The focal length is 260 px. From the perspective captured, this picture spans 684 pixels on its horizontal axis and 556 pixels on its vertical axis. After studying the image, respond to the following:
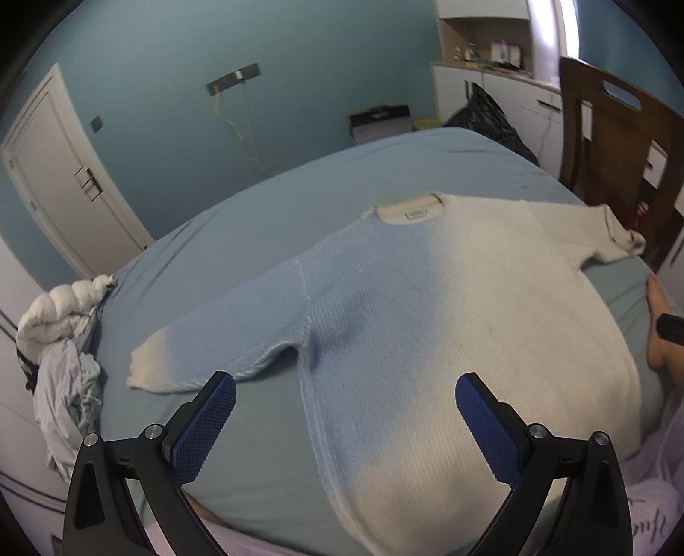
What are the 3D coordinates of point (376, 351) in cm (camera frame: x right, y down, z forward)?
(4.8, 8.8, 39.6)

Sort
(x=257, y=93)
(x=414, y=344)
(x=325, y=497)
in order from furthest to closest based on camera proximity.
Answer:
(x=257, y=93)
(x=414, y=344)
(x=325, y=497)

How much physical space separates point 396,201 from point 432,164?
244mm

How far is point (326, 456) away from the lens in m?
0.314

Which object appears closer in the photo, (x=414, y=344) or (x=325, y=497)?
(x=325, y=497)

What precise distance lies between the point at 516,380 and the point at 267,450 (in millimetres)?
383

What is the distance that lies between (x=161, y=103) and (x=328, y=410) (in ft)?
7.114

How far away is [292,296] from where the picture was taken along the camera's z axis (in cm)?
50.1

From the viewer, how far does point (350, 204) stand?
0.654 metres

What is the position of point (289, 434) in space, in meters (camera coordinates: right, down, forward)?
(-0.083, 0.208, 0.347)

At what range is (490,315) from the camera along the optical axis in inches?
15.24

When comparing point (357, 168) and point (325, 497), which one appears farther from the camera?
point (357, 168)

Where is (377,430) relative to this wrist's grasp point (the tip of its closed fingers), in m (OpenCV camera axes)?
(0.044, 0.151, 0.193)

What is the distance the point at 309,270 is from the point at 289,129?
5.534 ft

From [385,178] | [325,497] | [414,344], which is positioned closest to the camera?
[325,497]

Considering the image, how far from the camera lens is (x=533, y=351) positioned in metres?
0.330

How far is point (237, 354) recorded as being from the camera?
1.455 feet

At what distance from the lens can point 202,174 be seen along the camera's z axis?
1711 mm

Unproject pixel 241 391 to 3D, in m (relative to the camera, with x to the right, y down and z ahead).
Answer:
(-0.176, 0.167, 0.405)

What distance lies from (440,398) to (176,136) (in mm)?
2194

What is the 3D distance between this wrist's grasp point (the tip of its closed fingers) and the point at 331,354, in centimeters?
28.6

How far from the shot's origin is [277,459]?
325 millimetres

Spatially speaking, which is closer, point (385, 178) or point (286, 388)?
point (286, 388)

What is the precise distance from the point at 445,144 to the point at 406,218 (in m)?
0.503

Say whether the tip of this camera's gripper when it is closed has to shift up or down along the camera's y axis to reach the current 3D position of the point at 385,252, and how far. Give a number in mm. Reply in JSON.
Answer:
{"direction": "up", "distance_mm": 117}

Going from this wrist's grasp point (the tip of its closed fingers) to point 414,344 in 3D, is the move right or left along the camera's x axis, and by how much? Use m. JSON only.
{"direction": "right", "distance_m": 0.107}

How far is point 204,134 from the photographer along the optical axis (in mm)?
1486
